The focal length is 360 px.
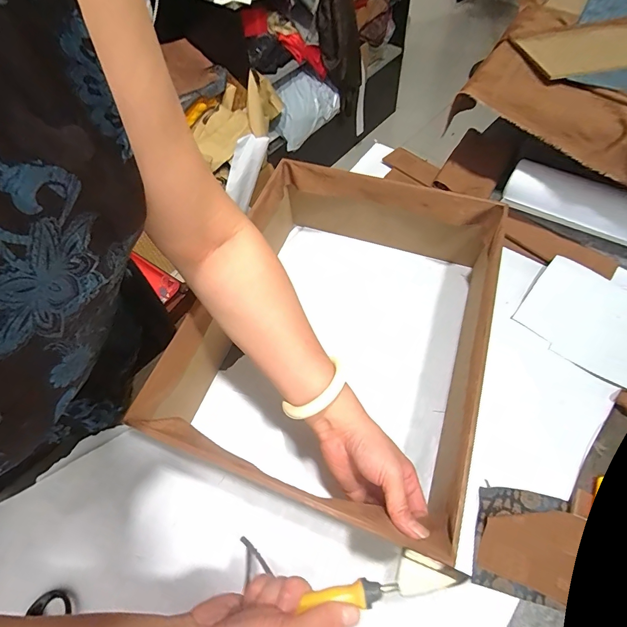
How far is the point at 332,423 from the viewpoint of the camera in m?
0.364

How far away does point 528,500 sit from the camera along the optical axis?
1.448 feet

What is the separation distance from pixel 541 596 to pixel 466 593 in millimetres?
81

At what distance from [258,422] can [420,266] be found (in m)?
0.375

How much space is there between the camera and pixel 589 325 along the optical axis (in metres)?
0.544

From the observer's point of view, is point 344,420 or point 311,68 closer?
point 344,420

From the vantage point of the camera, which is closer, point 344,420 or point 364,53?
point 344,420

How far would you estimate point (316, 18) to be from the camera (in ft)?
3.795

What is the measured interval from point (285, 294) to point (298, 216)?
35.9 cm

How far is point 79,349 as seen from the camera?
25.8 cm

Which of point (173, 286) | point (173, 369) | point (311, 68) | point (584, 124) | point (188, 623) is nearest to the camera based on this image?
point (188, 623)

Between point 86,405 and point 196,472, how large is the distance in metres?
0.160

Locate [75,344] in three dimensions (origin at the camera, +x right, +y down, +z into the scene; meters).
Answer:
(-0.165, 0.021, 0.250)

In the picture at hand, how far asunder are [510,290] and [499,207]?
0.510 ft

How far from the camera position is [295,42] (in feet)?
3.902

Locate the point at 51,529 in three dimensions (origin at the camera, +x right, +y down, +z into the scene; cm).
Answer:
(-32.5, 26.9, 44.9)

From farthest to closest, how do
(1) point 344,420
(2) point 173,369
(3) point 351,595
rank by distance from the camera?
(2) point 173,369 → (1) point 344,420 → (3) point 351,595

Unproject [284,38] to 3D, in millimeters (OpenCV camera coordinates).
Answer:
(-94, -898, 1181)

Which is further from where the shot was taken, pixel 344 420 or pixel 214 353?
pixel 214 353

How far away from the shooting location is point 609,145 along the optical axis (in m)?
0.501

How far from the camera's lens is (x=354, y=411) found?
368 millimetres

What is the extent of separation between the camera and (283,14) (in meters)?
1.138

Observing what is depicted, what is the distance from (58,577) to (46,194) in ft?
1.535
